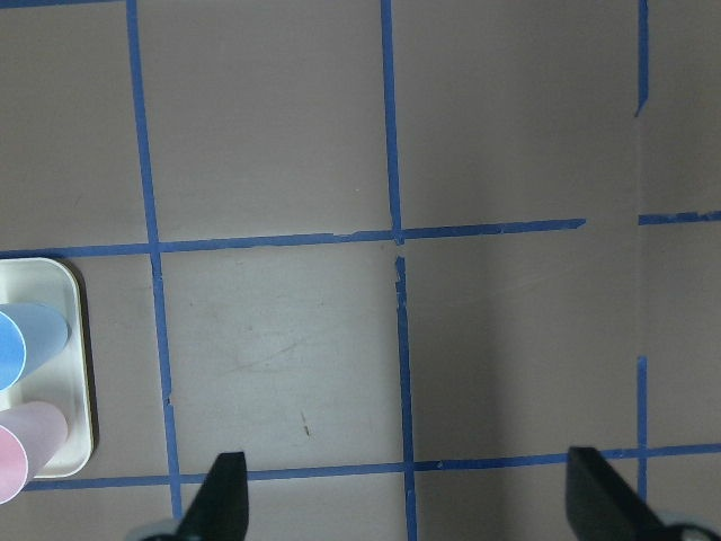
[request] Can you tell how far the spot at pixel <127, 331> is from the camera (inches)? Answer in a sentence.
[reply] The distance from the camera to the spot at pixel <127, 331> is 20.6 in.
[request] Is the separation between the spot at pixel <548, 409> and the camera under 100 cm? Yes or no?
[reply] Yes
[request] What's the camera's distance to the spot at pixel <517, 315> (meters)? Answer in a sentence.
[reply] In this image, the depth of the spot at pixel <517, 315> is roughly 0.526 m.
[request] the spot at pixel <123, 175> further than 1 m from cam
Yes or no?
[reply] No
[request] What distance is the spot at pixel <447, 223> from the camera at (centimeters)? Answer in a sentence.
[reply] The spot at pixel <447, 223> lies at roughly 51.5 cm from the camera.
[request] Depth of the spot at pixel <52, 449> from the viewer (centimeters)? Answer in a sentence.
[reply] The spot at pixel <52, 449> sits 49.7 cm from the camera.
